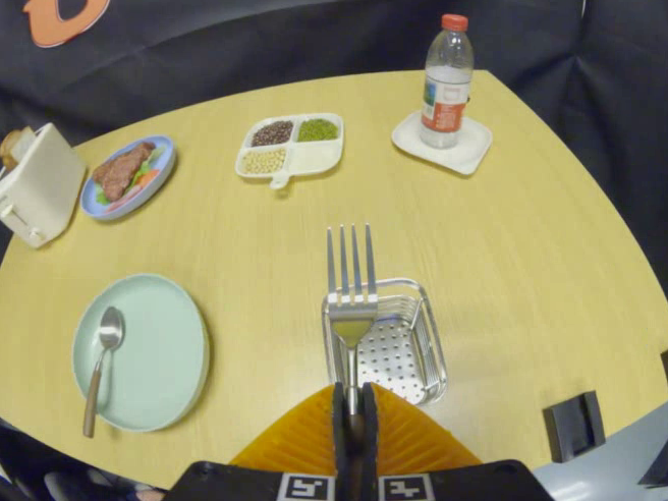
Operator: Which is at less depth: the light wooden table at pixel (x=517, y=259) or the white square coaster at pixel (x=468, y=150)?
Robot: The light wooden table
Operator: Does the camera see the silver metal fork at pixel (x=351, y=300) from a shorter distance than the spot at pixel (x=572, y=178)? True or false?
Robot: True
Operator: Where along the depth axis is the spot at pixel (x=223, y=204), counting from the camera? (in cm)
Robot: 44.5 centimetres
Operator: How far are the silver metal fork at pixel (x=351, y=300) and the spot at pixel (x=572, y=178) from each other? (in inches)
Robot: 17.3 inches
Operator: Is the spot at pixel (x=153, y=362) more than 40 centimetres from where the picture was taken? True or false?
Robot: False
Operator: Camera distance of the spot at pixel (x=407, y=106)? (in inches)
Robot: 21.3 inches
